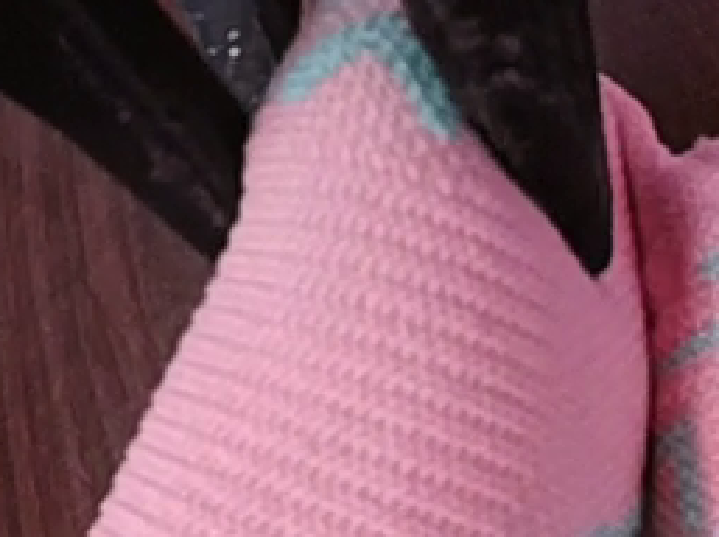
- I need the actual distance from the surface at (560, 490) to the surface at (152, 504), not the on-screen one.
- 3 cm
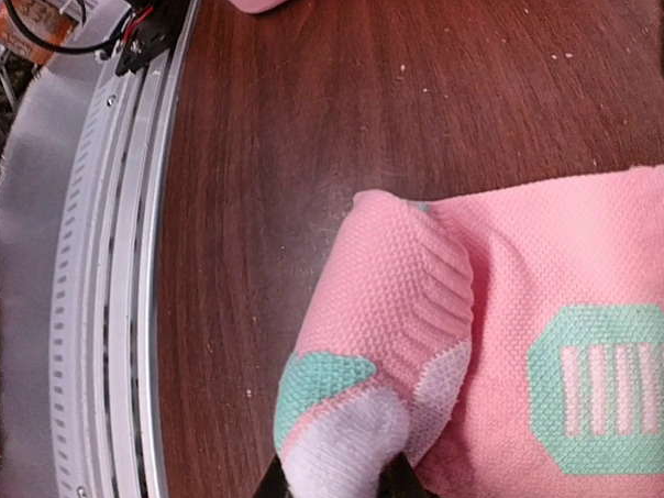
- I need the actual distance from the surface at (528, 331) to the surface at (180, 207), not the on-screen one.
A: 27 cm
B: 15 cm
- B: 15 cm
